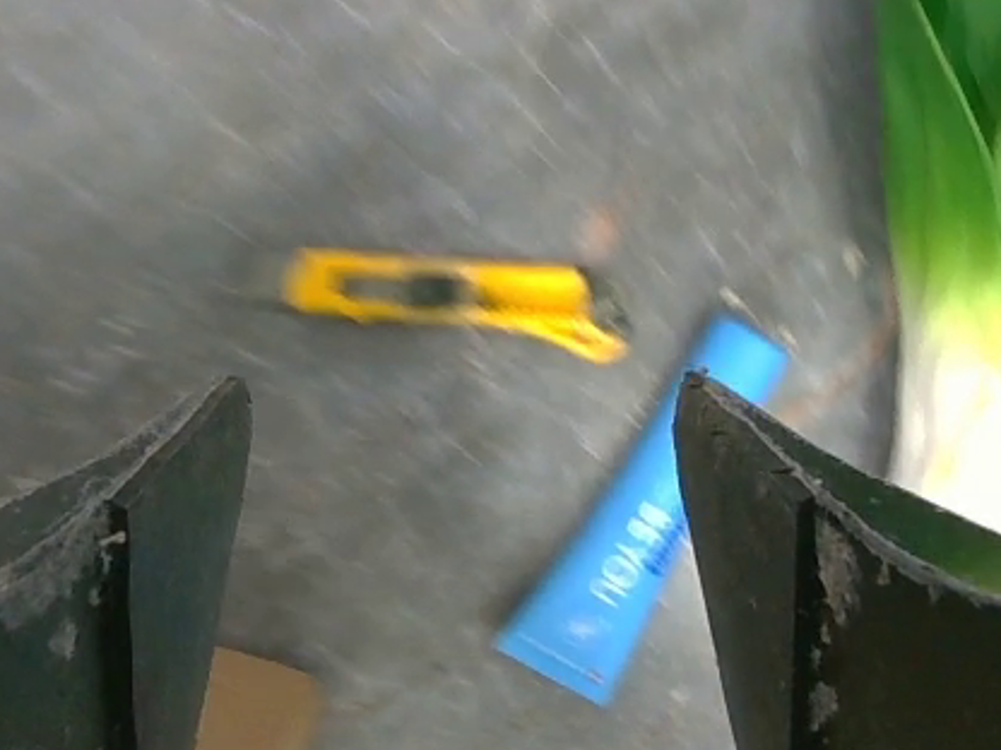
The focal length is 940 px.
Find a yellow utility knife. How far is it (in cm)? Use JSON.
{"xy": [557, 304], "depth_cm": 35.1}
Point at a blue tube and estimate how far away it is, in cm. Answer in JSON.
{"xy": [578, 628], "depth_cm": 34.4}
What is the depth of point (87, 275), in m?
0.38
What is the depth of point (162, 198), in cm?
37.5
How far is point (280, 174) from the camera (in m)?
0.37
